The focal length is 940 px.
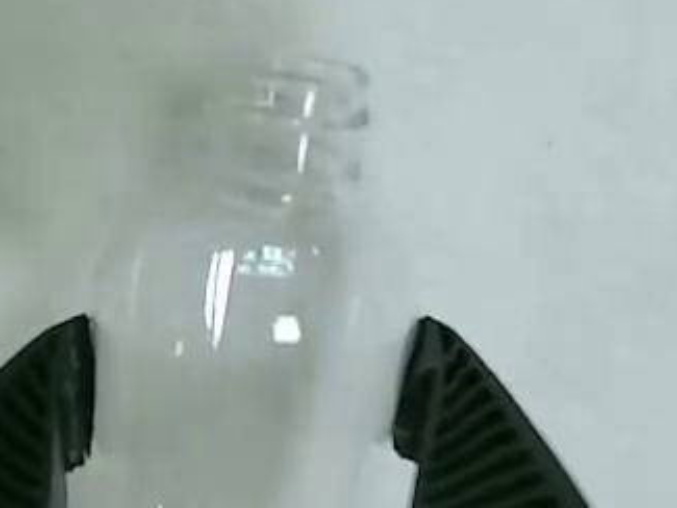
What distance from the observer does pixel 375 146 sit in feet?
0.46

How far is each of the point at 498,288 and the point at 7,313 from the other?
0.08m

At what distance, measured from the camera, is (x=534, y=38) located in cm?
13.5

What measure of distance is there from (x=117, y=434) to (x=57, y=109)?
0.172ft

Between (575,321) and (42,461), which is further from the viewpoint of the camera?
(575,321)

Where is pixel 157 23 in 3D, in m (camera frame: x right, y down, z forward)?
(-0.025, -0.032, 0.129)

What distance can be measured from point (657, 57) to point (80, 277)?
0.296 feet

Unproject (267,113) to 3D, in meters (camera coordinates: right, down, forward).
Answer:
(-0.010, -0.020, 0.135)

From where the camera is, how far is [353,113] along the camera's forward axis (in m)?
0.14

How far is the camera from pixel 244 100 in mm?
134

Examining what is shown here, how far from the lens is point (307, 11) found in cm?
13.0

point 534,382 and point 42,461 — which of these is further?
point 534,382

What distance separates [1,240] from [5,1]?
35 mm

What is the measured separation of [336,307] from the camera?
0.15 meters

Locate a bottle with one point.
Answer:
(238, 300)

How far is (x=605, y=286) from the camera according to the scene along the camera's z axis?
15.2cm

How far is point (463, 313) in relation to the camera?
0.495ft
